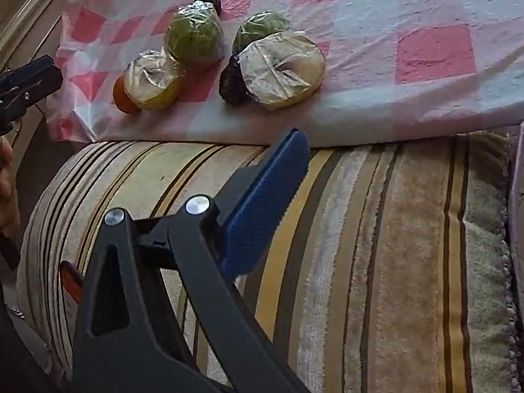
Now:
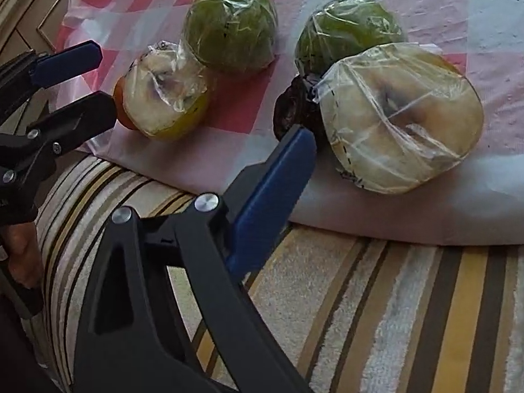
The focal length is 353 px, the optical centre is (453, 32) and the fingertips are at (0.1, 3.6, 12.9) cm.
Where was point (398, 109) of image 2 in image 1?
[279, 63]
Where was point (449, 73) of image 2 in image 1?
[308, 44]
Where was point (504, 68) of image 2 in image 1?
[351, 46]
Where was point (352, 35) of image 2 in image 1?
[262, 31]
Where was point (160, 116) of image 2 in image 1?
[150, 92]
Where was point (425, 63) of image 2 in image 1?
[296, 40]
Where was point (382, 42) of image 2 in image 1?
[276, 32]
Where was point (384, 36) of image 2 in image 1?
[279, 30]
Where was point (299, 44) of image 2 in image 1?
[234, 43]
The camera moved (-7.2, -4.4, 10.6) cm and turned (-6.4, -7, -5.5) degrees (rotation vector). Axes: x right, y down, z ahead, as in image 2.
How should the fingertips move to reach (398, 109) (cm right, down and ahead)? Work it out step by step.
In image 1: (279, 63)
Lens distortion: significant, but it mostly cancels in the depth
Corrected for the turn = (279, 63) rotated by (6.4, 7, 5.5) degrees = (330, 9)
Shift in y = 9 - 109 = -100 px
Pixels from centre = 9 - 32 = -23 px
Depth = (focal length * move down - pixels from centre * move ahead) / shift = (353 * (-4.4) - (-23) * 10.6) / (-100) = (-1553.2 - (-243.8)) / (-100) = -1309.4 / (-100) = 13.1 cm
Right of the camera ≈ -2.1 cm
Down from the camera ≈ 3.0 cm
From the fingertips = (right, down, depth) - fingertips = (-2.1, 3.0, 13.1) - (0.1, 3.6, 12.9) = (-2.2, -0.6, 0.2) cm
Between the fingers? maybe
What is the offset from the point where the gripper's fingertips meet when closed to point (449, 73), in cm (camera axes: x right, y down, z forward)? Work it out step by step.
In image 1: (308, 44)
Lens distortion: too large to triangulate
Depth ≈ 14.4 cm
Right of the camera = (x - centre x) * depth / focal length = (449 - 453) * 14.4 / 353 = -0.2 cm
Down from the camera = (y - centre y) * depth / focal length = (73 - 32) * 14.4 / 353 = 1.7 cm
From the fingertips = (right, down, depth) - fingertips = (-0.2, 1.7, 14.4) - (0.1, 3.6, 12.9) = (-0.3, -1.9, 1.5) cm
Between the fingers? no
